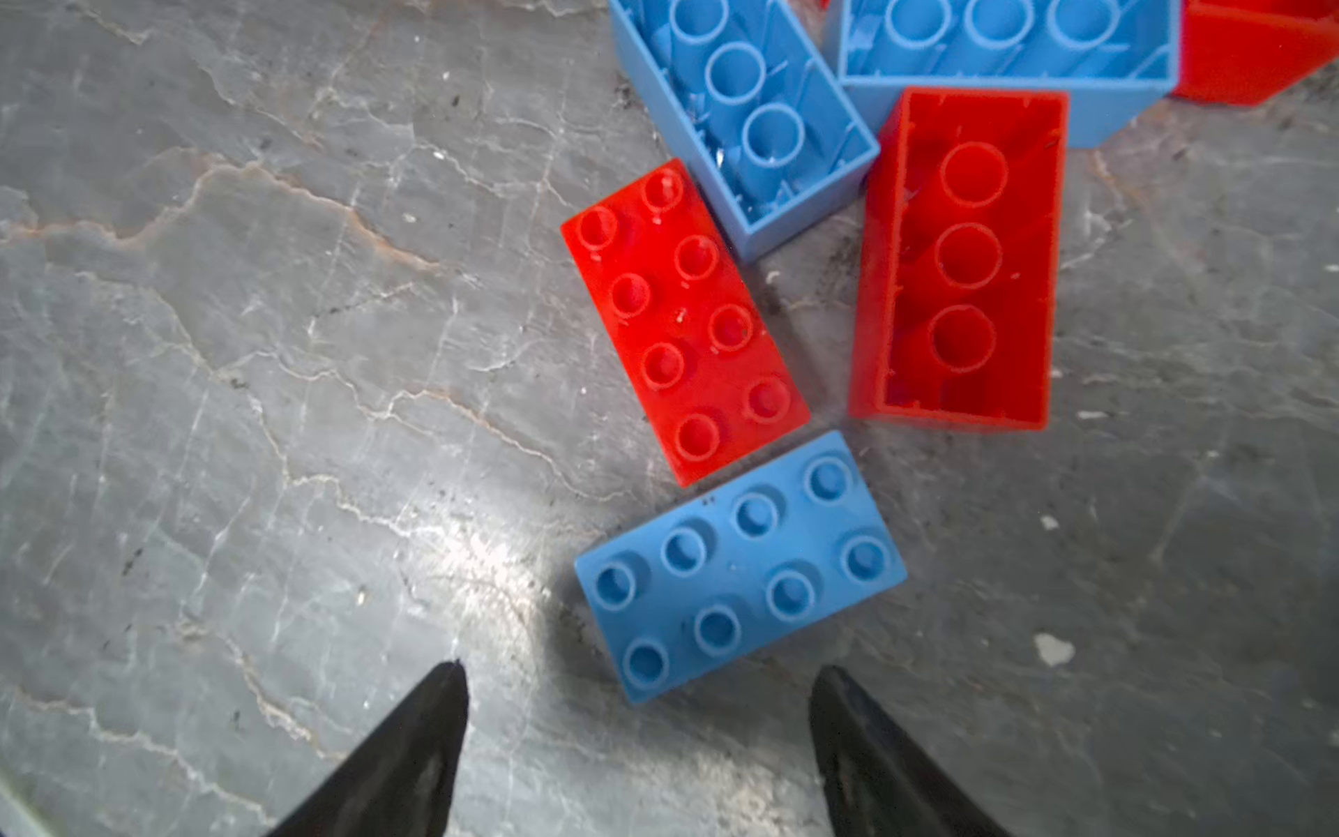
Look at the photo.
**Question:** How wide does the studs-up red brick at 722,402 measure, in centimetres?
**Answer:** Around 3.1 cm, I'd say.

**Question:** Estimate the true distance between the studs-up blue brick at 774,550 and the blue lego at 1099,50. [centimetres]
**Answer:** Roughly 11.9 cm in a straight line.

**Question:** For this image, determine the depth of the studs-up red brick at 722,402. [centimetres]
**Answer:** Somewhere near 10.1 cm.

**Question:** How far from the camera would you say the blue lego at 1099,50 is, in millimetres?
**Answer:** I'd estimate 98 mm.

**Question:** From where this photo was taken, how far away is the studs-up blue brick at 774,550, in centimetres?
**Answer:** Looks like 9.8 cm.

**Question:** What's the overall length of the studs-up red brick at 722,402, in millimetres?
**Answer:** I make the studs-up red brick at 722,402 about 63 mm.

